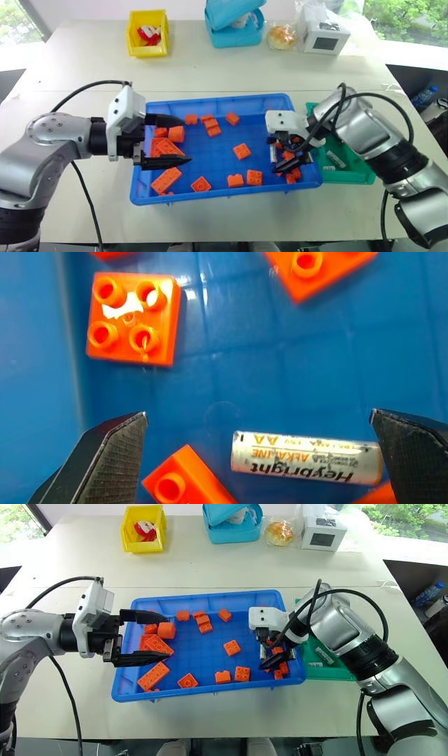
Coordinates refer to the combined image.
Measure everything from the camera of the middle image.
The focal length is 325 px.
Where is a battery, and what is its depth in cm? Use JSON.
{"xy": [306, 457], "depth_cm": 10.7}
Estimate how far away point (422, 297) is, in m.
0.110
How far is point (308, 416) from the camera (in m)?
0.116
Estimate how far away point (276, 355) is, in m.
0.117
